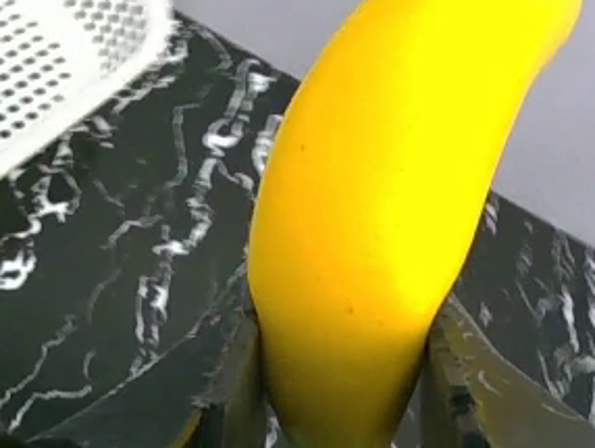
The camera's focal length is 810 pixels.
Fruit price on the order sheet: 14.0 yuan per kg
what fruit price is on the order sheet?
The fruit price is 14.0 yuan per kg.
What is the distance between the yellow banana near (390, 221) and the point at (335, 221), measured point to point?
0.7 cm.
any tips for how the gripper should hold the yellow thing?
Grip it gently around the middle with light force so it doesn't get bruised or slip.
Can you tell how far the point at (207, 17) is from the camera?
66.9 cm.
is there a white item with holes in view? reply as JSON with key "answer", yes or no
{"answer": "yes"}
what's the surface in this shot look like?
It's a dark, black-green surface with white marble-like veins.
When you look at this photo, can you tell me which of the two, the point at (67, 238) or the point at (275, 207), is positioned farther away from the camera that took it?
The point at (67, 238).
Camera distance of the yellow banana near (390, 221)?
10.6 cm.
